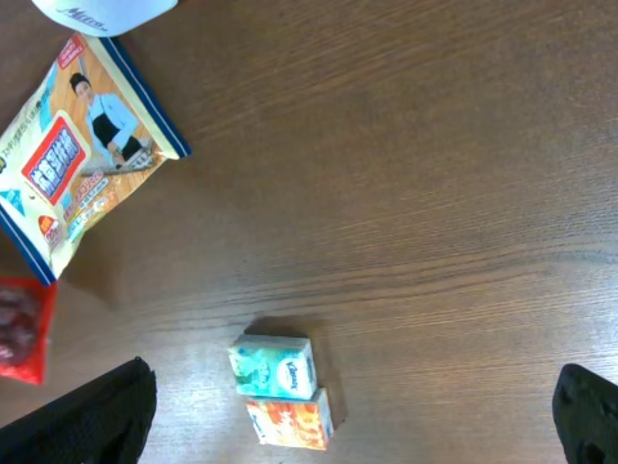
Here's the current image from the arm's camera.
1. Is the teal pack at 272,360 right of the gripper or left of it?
Left
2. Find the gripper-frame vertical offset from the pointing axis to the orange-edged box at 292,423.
Down 24.9 centimeters
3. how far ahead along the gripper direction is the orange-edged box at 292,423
20.4 centimeters
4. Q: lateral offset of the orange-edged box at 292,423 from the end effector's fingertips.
Left 5.7 centimeters
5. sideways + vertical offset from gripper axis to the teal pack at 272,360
Left 7.3 centimeters, then down 18.6 centimeters
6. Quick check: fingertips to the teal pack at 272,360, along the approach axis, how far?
21.6 centimeters
